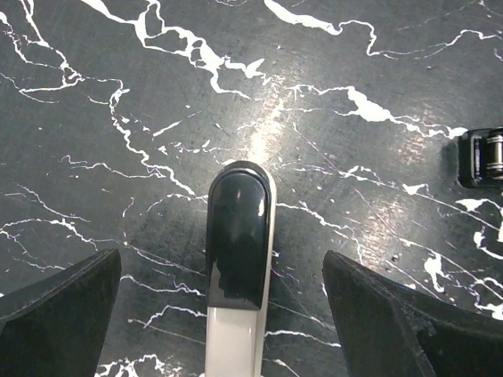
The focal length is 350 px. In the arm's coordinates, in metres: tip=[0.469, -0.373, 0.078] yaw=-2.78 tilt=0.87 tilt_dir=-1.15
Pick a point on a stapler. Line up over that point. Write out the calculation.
Stapler: pixel (241, 212)
Spot straight below the gripper: (221, 258)
Offset right in the image ≈ 0.008 m
Offset up in the image ≈ 0.019 m
Image right, in the arm's axes = (cos(yaw), sin(yaw)) = (cos(-2.78), sin(-2.78)) = (-0.935, -0.354)
Image up, in the arm's axes = (-sin(yaw), cos(yaw)) = (0.354, -0.935)
Move = offset right * image right + offset up * image up = 0.008 * (-0.935, -0.354) + 0.019 * (0.354, -0.935) = (-0.001, -0.021) m
Goal = tip + move = (0.469, -0.373) + (-0.001, -0.021) = (0.468, -0.394) m
Length of the move = sqrt((-0.001)^2 + (-0.021)^2) = 0.021 m
Already lined up (within 0.02 m)? 0.021 >= 0.02, so no
